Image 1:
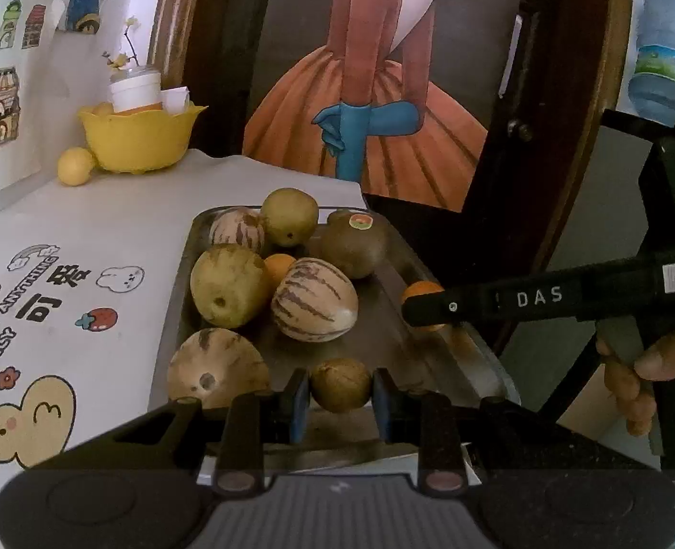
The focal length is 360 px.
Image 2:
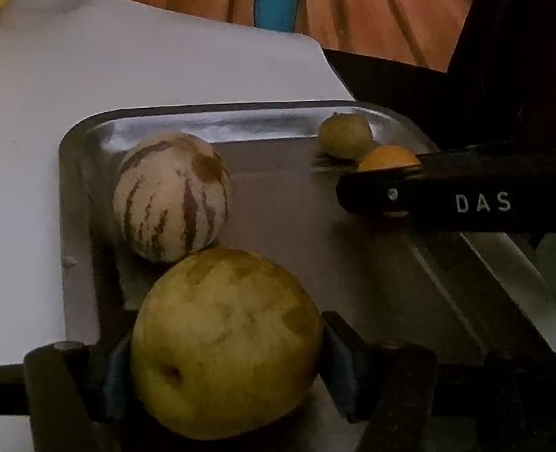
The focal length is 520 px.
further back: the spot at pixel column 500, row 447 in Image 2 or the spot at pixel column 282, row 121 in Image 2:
spot at pixel column 282, row 121 in Image 2
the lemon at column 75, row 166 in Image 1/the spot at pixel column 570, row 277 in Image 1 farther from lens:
lemon at column 75, row 166 in Image 1
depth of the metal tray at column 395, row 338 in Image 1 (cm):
24.0
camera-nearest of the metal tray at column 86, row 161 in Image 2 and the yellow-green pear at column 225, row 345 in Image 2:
yellow-green pear
